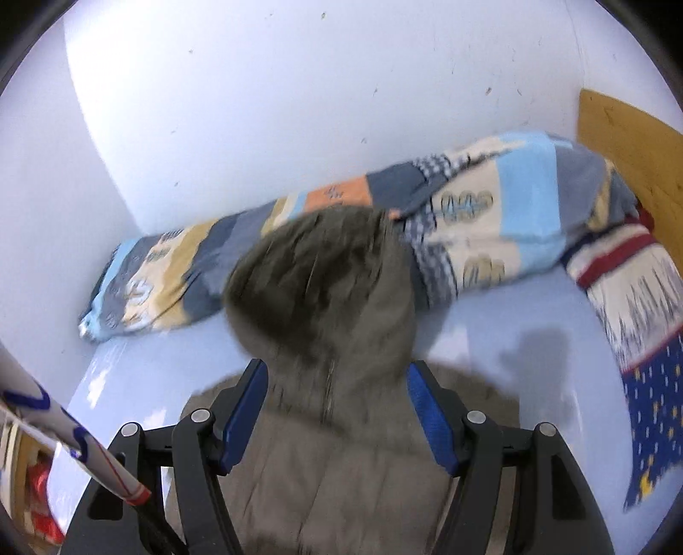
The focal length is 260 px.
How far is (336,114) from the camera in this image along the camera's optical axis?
0.654 metres

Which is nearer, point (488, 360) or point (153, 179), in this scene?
point (488, 360)

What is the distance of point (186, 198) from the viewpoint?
874 millimetres

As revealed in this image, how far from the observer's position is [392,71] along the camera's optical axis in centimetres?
53.6

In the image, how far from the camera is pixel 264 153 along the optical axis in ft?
2.476

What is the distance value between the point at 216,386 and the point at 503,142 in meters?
0.769

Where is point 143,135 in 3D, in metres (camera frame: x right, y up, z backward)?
(-0.735, 0.600, -0.656)

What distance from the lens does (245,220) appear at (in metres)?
0.701

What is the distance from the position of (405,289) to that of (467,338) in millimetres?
184

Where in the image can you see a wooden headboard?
(632, 145)

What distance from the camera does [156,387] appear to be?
19.78 inches

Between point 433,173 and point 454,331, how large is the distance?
0.317 m

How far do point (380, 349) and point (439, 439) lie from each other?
0.286 m

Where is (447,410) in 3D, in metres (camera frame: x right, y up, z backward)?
(0.037, -0.039, -0.077)

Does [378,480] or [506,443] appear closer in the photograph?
[506,443]

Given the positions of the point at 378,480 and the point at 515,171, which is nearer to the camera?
the point at 378,480

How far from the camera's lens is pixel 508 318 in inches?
16.06

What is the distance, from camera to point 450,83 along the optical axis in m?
0.536
